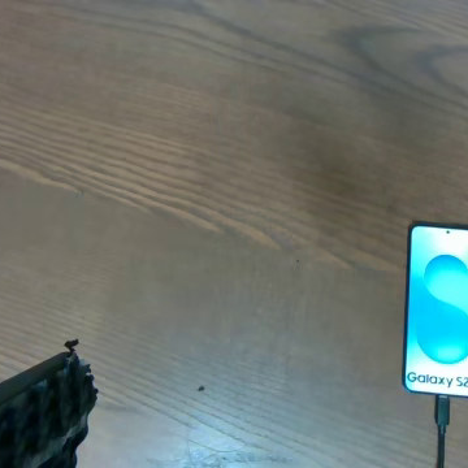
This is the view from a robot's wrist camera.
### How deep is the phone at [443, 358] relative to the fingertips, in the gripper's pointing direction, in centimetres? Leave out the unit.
22.8

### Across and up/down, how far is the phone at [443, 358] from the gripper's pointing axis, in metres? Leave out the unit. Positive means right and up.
(0.137, -0.201)

